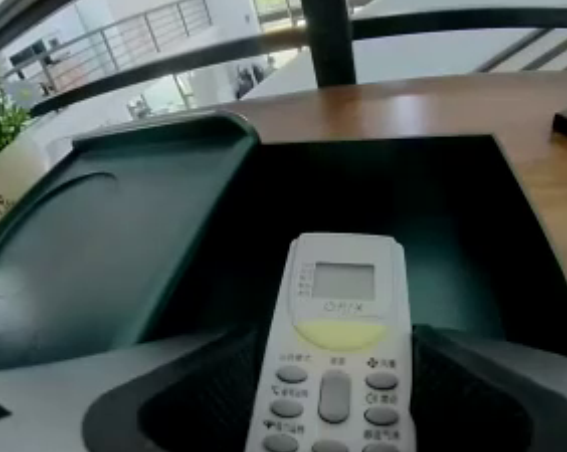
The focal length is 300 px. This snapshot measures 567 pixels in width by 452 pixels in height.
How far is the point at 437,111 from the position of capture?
255 millimetres

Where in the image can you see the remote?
[324, 412]

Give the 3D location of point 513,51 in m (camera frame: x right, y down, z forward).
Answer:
(1.341, -1.007, 1.296)

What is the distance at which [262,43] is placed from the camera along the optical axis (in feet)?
1.282

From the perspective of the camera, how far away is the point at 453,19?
0.994ft

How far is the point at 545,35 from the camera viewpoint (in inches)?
46.47

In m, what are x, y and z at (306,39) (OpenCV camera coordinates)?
(0.026, -0.255, 0.369)

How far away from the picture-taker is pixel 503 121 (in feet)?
0.699

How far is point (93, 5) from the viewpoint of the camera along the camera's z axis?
14.437ft

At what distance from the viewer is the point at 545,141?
17.9 centimetres

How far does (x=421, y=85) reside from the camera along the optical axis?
1.016ft
